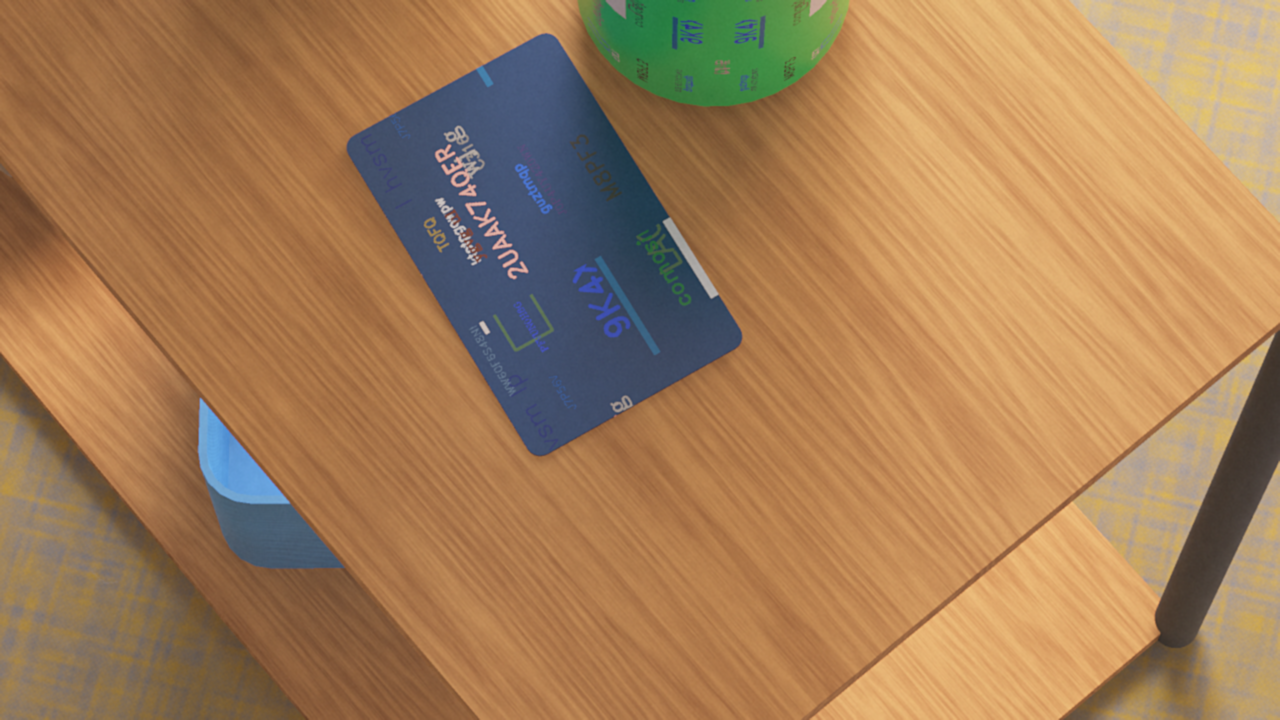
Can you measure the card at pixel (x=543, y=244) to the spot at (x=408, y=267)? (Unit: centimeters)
The distance is about 3.0 centimetres.

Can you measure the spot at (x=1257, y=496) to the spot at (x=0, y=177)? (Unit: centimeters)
The distance is about 39.7 centimetres.

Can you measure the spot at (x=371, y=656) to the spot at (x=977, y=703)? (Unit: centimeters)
The distance is about 17.2 centimetres.

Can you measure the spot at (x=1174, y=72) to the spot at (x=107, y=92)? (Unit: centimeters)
The distance is about 42.6 centimetres.

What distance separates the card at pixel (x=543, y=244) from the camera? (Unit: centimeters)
96.3 centimetres.

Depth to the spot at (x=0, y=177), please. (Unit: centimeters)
Around 127.9 centimetres.

